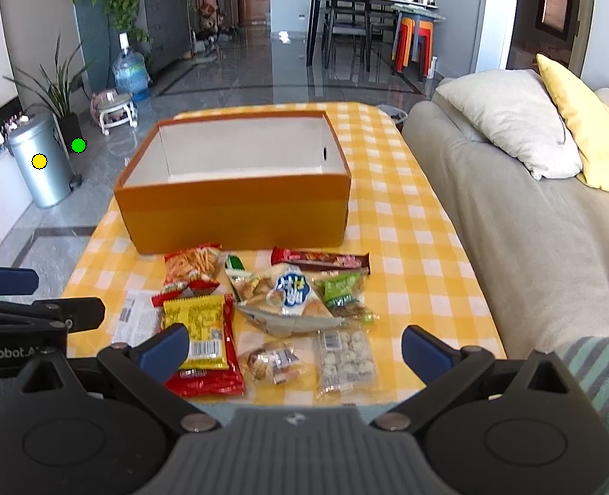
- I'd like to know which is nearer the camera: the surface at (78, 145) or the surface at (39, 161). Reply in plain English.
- The surface at (39, 161) is the nearer one.
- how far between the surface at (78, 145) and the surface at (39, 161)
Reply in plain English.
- Approximately 64.2 cm.
